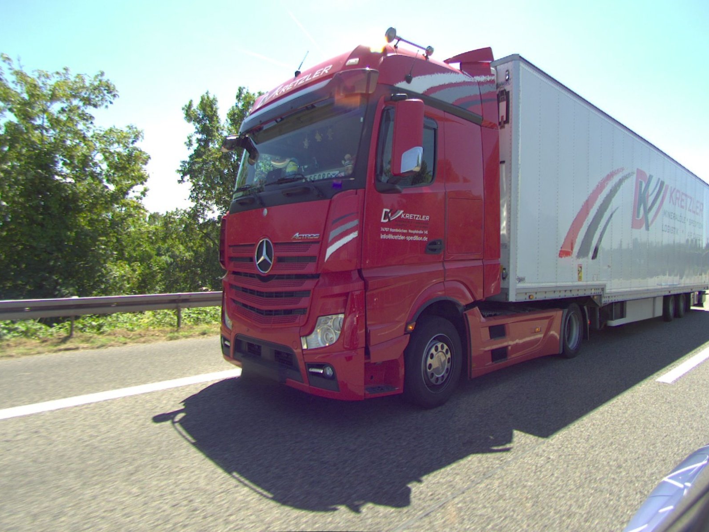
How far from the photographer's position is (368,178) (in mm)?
4327

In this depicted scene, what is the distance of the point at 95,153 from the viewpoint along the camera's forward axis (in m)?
12.2

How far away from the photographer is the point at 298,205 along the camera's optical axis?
4.94 meters

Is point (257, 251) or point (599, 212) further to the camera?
point (599, 212)

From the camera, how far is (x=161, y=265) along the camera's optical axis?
19.5 meters

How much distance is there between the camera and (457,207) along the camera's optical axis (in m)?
4.83

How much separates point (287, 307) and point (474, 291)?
7.06ft

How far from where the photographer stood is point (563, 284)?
6588 millimetres

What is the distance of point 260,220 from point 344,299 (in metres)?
2.02

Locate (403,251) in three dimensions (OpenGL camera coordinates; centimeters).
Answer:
(46, 14, -425)

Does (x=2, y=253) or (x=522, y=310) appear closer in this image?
(x=522, y=310)

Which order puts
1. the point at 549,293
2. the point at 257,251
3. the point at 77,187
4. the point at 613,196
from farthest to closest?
the point at 77,187 → the point at 613,196 → the point at 549,293 → the point at 257,251

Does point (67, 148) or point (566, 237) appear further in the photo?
point (67, 148)

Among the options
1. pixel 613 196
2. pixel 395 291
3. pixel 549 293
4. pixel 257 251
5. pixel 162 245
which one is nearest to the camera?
pixel 395 291

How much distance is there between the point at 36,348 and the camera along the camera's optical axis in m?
6.68

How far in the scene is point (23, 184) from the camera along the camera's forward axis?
36.9 feet

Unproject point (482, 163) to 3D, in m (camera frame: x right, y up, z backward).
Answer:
(1.47, 1.14, -5.20)

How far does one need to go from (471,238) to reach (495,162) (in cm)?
104

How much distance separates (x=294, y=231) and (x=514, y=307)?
334 centimetres

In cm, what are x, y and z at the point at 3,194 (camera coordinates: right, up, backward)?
(-1084, 211, -1287)

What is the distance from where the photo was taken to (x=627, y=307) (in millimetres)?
9261

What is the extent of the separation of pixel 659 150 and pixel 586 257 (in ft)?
15.8

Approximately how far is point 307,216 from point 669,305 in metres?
11.4
